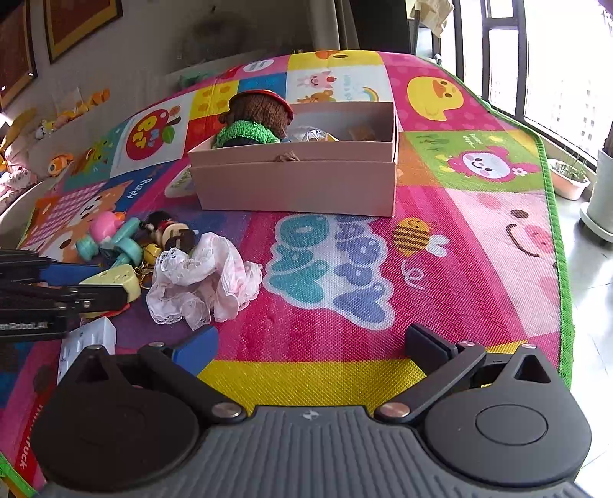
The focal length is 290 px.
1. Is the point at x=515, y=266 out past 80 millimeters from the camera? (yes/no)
yes
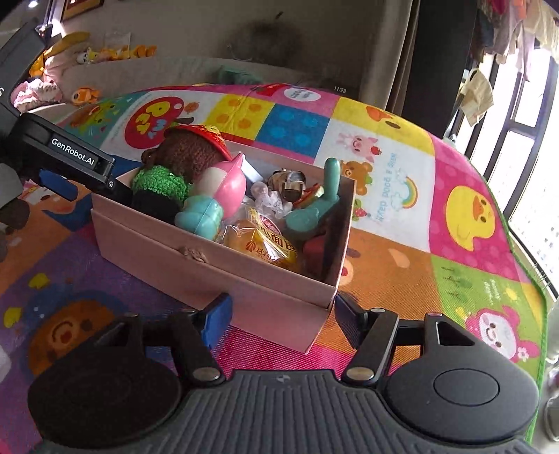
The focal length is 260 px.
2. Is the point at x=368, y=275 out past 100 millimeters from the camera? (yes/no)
yes
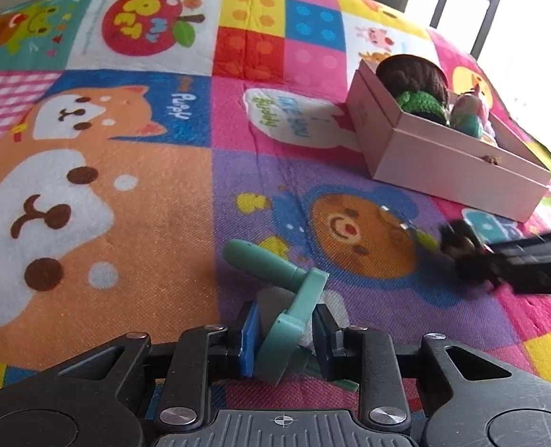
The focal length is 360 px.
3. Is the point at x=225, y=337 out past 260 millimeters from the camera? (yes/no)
no
